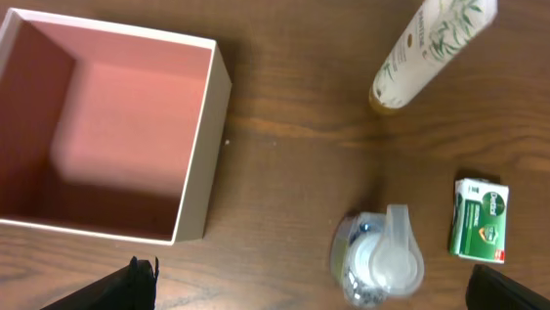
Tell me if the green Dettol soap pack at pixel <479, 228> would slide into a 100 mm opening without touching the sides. Yes.
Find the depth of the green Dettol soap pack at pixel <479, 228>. Approx. 344 mm.
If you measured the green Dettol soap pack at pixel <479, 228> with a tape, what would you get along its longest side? Approx. 87 mm.
